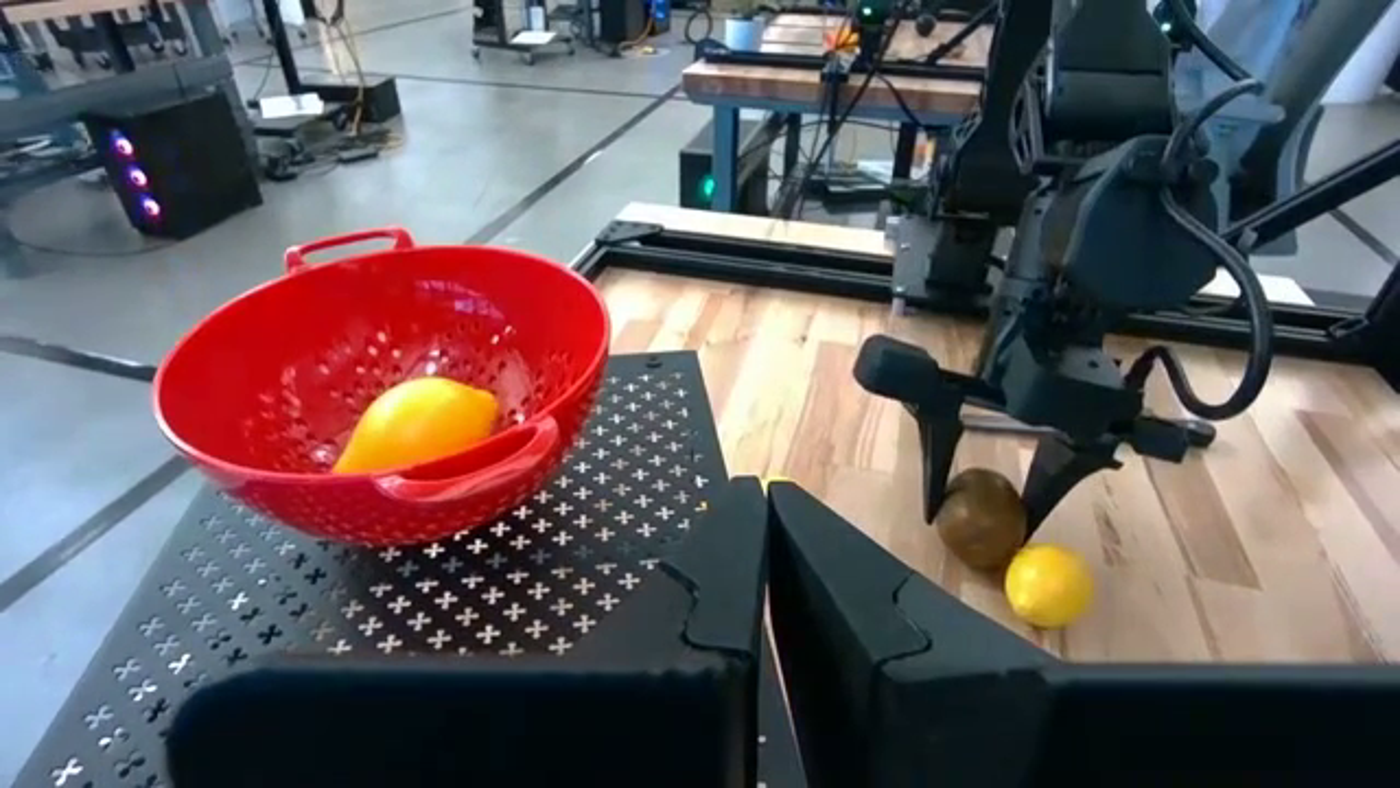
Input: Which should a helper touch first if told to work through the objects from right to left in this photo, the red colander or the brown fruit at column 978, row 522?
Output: the brown fruit
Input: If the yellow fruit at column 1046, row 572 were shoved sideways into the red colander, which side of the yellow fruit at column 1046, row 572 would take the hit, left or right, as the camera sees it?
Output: left
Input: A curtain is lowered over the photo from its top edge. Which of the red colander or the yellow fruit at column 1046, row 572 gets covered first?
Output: the red colander
